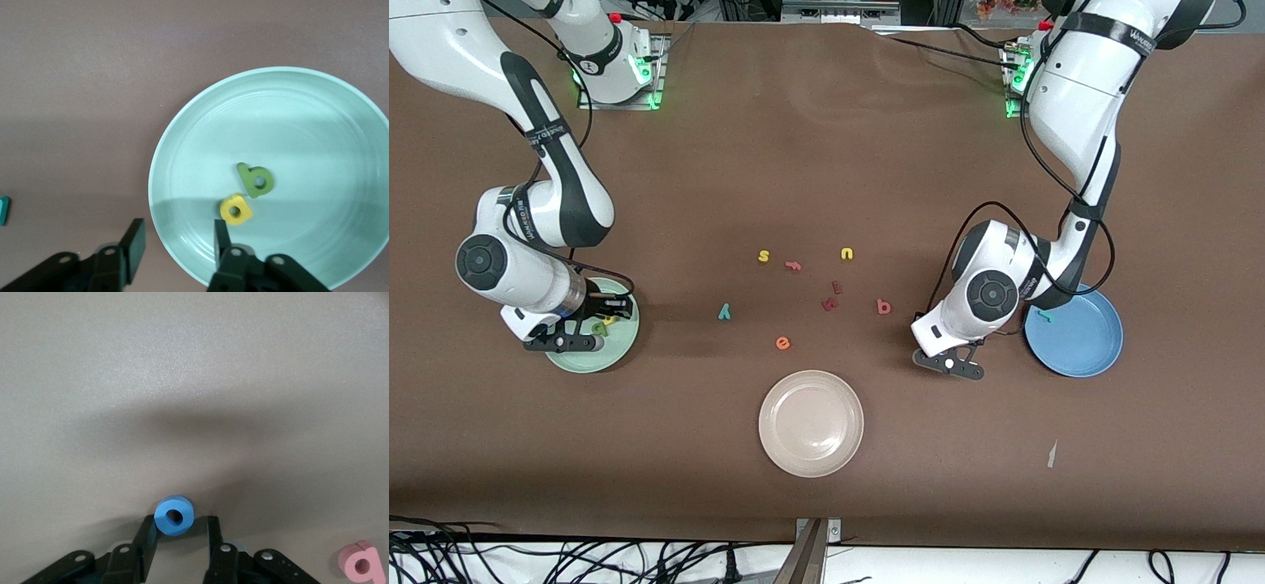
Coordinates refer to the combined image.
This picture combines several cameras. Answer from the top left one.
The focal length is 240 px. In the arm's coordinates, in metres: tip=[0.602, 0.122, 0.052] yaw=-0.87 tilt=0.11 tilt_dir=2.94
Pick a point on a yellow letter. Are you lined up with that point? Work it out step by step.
Yellow letter: pixel (236, 208)
Where the gripper would land: (188, 204)
Offset right in the image ≈ 0.044 m
Offset up in the image ≈ -0.006 m
Image right, in the arm's axes = (cos(yaw), sin(yaw)) = (cos(-0.87), sin(-0.87)) = (0.645, -0.764)
Image up, in the arm's axes = (-sin(yaw), cos(yaw)) = (0.764, 0.645)
Move = offset right * image right + offset up * image up = 0.044 * (0.645, -0.764) + (-0.006) * (0.764, 0.645) = (0.024, -0.037) m
Goal = tip + move = (0.602, 0.122) + (0.024, -0.037) = (0.626, 0.085) m
Length of the move = sqrt(0.024^2 + (-0.037)^2) = 0.044 m
Lined up (within 0.02 m)? 0.044 >= 0.02, so no
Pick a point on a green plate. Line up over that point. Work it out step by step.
Green plate: pixel (316, 109)
Where the gripper would land: (188, 204)
Offset right in the image ≈ 0.104 m
Offset up in the image ≈ 0.083 m
Image right, in the arm's axes = (cos(yaw), sin(yaw)) = (cos(-0.87), sin(-0.87)) = (0.645, -0.764)
Image up, in the arm's axes = (-sin(yaw), cos(yaw)) = (0.764, 0.645)
Move = offset right * image right + offset up * image up = 0.104 * (0.645, -0.764) + 0.083 * (0.764, 0.645) = (0.130, -0.026) m
Goal = tip + move = (0.602, 0.122) + (0.130, -0.026) = (0.732, 0.096) m
Length of the move = sqrt(0.130^2 + (-0.026)^2) = 0.133 m
Lined up to begin with (within 0.02 m)? 0.133 >= 0.02, so no
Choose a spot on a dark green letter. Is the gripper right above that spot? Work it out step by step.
Dark green letter: pixel (255, 179)
Where the gripper would land: (188, 204)
Offset right in the image ≈ 0.060 m
Offset up in the image ≈ 0.023 m
Image right, in the arm's axes = (cos(yaw), sin(yaw)) = (cos(-0.87), sin(-0.87)) = (0.645, -0.764)
Image up, in the arm's axes = (-sin(yaw), cos(yaw)) = (0.764, 0.645)
Move = offset right * image right + offset up * image up = 0.060 * (0.645, -0.764) + 0.023 * (0.764, 0.645) = (0.056, -0.031) m
Goal = tip + move = (0.602, 0.122) + (0.056, -0.031) = (0.658, 0.091) m
Length of the move = sqrt(0.056^2 + (-0.031)^2) = 0.064 m
Lined up (within 0.02 m)? 0.064 >= 0.02, so no
